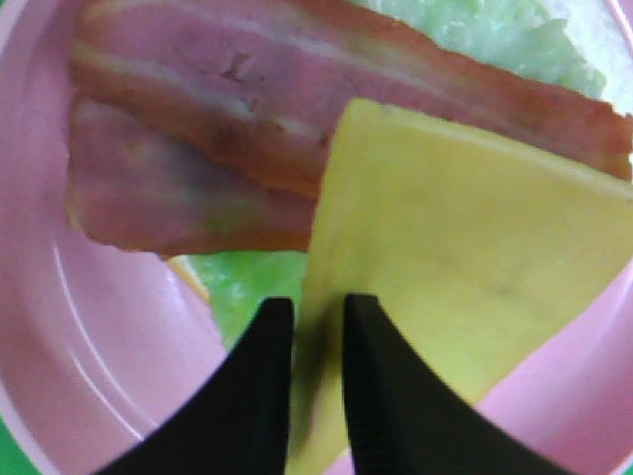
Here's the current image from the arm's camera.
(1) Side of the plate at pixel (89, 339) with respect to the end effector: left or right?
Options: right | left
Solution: left
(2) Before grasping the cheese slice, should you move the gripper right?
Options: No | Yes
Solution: Yes
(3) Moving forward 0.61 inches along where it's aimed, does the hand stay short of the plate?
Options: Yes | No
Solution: Yes
